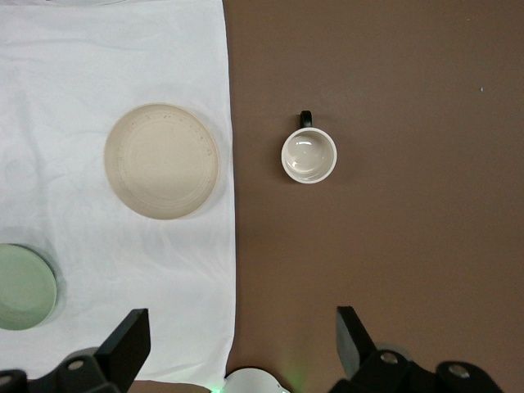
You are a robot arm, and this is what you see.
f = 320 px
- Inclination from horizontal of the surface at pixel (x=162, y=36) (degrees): 0
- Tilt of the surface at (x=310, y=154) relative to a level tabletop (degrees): 9
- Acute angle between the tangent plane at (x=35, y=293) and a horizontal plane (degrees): 0
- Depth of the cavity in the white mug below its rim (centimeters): 5.2
